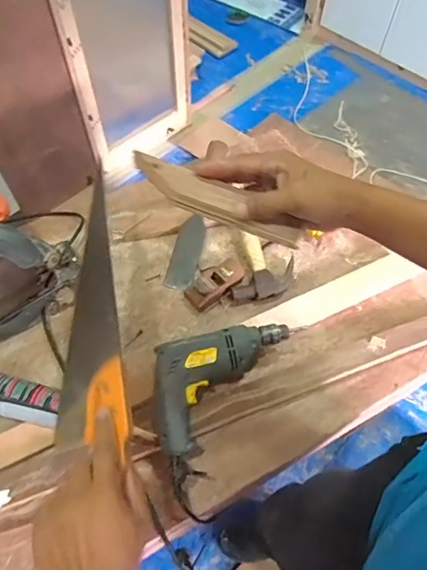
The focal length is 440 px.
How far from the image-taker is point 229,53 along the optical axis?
8.120 ft

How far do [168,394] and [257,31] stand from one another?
2526 millimetres

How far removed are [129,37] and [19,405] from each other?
172.8 centimetres

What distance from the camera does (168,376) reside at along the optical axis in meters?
0.646

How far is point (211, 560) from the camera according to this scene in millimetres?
1230

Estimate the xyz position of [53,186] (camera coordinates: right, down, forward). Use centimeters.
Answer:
(-63.4, -39.1, 173.2)

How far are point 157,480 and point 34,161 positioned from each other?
1375mm

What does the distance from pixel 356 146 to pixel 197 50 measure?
0.964 m

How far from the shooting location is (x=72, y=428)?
46.7 cm

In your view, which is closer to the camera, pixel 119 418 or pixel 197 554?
pixel 119 418

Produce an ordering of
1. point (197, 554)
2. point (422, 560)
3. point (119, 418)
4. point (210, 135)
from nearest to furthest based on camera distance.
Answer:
1. point (422, 560)
2. point (119, 418)
3. point (197, 554)
4. point (210, 135)

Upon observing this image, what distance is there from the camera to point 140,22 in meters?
1.815

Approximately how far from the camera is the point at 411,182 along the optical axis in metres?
1.956

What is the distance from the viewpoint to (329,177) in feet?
1.379

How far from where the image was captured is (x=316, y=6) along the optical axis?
2458 mm

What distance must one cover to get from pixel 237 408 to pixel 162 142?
1.652 metres

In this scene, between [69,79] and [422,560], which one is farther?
[69,79]

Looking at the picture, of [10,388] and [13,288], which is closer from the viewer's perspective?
[10,388]

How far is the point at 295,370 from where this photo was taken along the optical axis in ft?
2.267

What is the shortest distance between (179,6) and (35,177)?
0.868 meters

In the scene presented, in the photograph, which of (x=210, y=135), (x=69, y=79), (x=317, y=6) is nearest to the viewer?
(x=69, y=79)

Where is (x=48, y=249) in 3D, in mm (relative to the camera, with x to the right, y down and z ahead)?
(-261, -57, 692)

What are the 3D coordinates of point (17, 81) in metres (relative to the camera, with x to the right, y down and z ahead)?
(-0.644, -0.666, 1.435)
